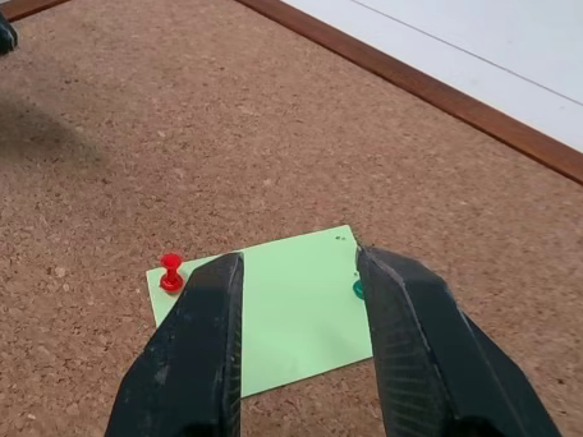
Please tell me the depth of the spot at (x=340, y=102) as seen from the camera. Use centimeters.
Estimated at 24.2 cm.

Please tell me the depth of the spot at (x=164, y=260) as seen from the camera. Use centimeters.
Estimated at 15.8 cm.

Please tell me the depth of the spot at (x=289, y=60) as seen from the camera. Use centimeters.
Estimated at 26.0 cm.

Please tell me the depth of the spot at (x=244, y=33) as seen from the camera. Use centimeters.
Estimated at 27.4 cm.

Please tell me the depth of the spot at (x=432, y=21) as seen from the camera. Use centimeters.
Estimated at 31.9 cm.

